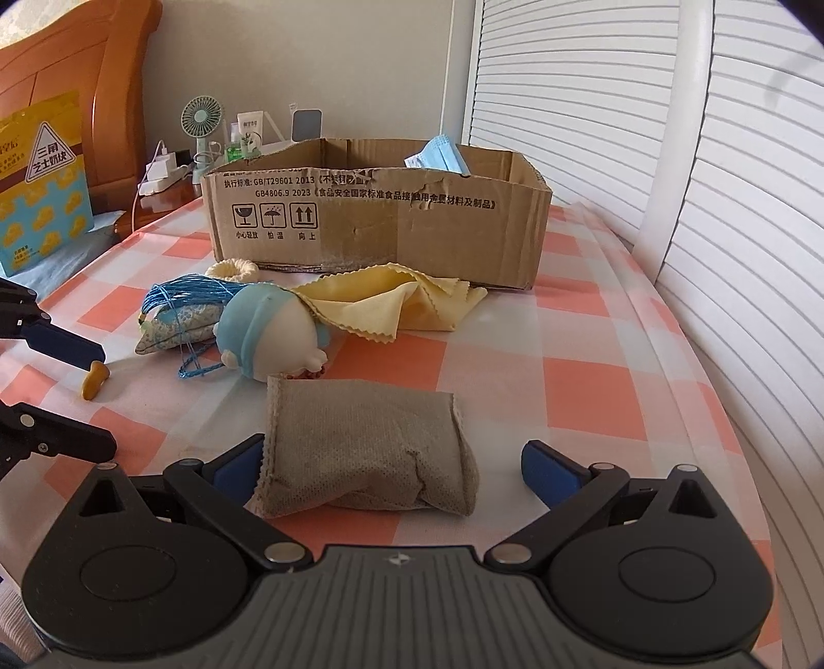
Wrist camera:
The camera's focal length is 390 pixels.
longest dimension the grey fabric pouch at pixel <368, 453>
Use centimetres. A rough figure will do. 8
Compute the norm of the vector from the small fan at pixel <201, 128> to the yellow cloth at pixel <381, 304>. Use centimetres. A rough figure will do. 82
